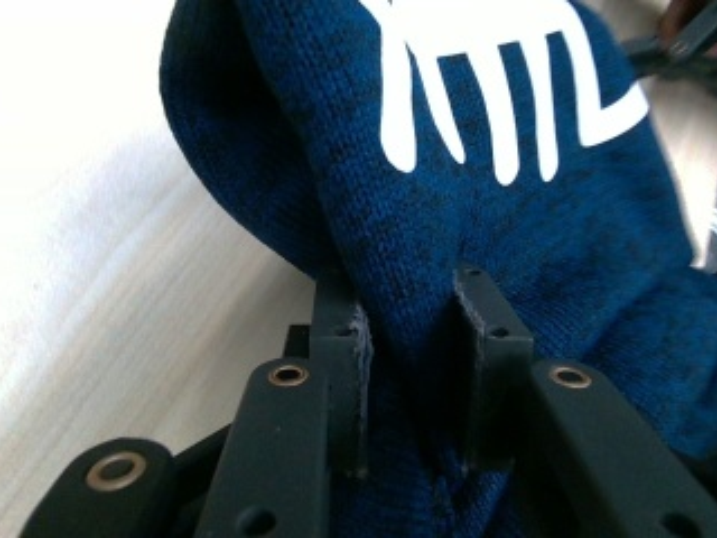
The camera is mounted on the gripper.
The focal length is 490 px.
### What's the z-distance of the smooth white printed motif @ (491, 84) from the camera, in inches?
5.3 in

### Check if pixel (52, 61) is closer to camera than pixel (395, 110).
nope

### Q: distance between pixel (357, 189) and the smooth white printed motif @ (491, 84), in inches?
2.8 in

